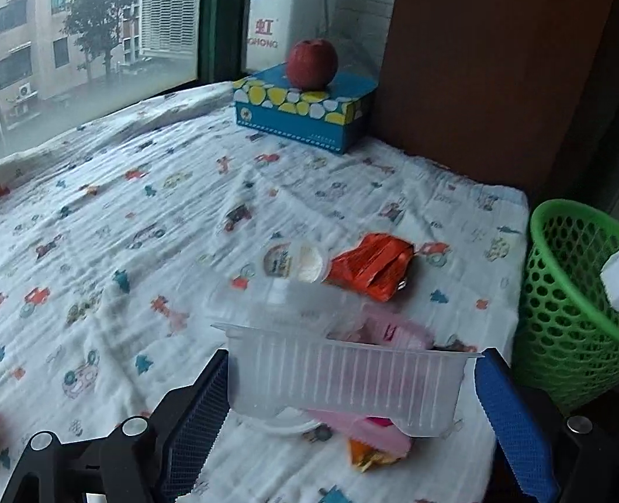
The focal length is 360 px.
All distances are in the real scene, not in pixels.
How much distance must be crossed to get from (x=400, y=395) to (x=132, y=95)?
792mm

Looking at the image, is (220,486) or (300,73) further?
(300,73)

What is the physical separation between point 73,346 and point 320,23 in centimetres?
109.2

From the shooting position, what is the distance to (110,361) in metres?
0.262

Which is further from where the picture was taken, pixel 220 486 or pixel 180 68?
pixel 180 68

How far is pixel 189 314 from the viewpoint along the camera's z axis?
314mm

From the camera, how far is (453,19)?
397 mm

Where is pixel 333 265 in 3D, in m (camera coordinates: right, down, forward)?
(0.023, 0.014, 0.351)

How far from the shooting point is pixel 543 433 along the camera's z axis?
5.8 centimetres

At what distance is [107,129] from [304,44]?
383mm

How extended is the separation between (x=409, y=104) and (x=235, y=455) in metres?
0.516

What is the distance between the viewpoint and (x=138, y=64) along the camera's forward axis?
631 millimetres

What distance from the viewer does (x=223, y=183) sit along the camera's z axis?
1.557ft

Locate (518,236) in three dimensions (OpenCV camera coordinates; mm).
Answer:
(263, -20, 401)

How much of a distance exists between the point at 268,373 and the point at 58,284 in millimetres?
347

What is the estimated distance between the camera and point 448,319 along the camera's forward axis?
314 millimetres

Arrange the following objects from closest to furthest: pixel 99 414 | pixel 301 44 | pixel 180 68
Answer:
pixel 99 414, pixel 301 44, pixel 180 68

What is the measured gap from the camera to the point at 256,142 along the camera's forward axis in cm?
56.7

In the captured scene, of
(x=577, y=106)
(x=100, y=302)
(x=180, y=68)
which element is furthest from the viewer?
(x=180, y=68)

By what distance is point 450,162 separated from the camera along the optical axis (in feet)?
1.724

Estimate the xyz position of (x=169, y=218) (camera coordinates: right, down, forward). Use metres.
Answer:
(-0.172, -0.040, 0.415)

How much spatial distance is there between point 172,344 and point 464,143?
477 mm

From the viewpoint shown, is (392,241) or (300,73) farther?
(300,73)
